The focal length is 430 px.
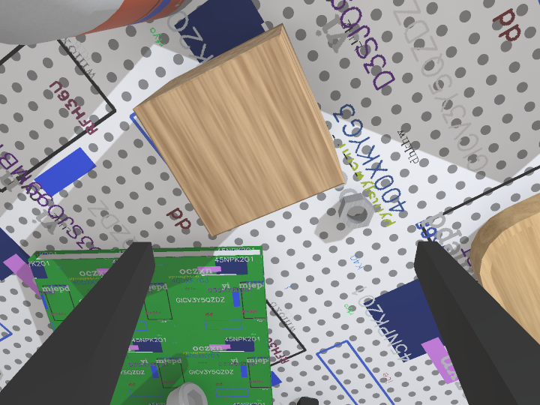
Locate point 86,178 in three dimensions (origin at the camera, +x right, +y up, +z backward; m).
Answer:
(-0.098, 0.013, -0.230)

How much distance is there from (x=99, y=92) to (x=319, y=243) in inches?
5.47

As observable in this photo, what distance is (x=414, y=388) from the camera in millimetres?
289

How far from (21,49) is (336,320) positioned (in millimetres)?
224

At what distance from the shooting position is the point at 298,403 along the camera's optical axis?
29.4 centimetres

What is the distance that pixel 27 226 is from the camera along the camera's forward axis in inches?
9.62

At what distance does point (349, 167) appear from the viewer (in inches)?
8.71

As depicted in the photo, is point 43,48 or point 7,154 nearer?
point 43,48

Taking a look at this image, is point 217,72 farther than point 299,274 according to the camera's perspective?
No

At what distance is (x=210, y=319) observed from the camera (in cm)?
25.6

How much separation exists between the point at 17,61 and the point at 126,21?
0.354ft

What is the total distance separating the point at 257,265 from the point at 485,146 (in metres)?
0.133

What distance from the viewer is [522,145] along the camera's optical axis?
213 mm

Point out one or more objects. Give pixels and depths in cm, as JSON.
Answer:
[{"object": "block", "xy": [243, 133], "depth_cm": 15.5}, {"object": "nut", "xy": [358, 219], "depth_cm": 22.9}, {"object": "book", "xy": [178, 320], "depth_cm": 25.8}]

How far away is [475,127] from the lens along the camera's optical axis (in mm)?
210

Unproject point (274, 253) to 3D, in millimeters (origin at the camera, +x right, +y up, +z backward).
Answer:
(3, -29, -246)

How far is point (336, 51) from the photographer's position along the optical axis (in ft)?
0.645

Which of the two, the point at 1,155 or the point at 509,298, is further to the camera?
the point at 509,298
